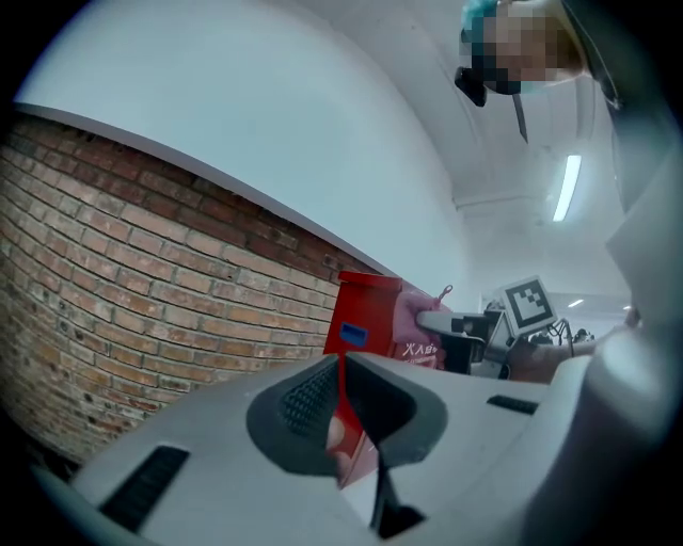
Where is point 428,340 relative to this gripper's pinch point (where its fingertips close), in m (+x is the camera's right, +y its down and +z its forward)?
(0.128, 0.050, 0.113)

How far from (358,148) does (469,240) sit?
300.5cm

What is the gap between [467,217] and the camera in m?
2.290

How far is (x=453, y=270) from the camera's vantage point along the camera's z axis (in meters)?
1.666

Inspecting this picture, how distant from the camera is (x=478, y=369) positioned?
150mm

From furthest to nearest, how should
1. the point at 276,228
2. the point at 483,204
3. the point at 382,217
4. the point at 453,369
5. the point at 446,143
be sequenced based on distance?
the point at 483,204
the point at 446,143
the point at 382,217
the point at 276,228
the point at 453,369

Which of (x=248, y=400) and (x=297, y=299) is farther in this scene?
(x=297, y=299)

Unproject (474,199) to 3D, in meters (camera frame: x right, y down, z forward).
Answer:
(1.756, -0.986, 1.659)

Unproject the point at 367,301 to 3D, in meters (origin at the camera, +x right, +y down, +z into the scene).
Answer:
(0.056, 0.056, 0.335)

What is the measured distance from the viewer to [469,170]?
1597mm

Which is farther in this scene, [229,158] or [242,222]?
[242,222]

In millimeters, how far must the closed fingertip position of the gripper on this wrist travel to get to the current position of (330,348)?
299

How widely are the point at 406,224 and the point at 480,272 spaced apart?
336.7cm

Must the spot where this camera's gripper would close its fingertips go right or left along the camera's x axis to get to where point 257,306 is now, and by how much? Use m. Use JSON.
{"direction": "left", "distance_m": 0.294}

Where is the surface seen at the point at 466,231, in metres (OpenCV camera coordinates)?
(2.236, -0.760, 2.399)

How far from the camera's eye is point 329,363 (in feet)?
0.313

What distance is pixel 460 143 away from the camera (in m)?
1.340

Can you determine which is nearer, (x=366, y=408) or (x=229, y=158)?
(x=366, y=408)

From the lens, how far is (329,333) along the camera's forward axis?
398mm

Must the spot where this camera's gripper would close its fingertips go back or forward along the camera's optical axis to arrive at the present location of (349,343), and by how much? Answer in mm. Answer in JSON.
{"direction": "forward", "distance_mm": 222}

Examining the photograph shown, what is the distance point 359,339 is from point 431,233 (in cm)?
119.4

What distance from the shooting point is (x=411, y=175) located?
0.960m

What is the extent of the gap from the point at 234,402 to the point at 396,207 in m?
0.942

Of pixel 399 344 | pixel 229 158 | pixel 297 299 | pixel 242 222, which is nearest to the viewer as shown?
pixel 399 344

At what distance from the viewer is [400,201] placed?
2.788 feet

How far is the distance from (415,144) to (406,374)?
5.308 ft

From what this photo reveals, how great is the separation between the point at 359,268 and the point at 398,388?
2.533ft
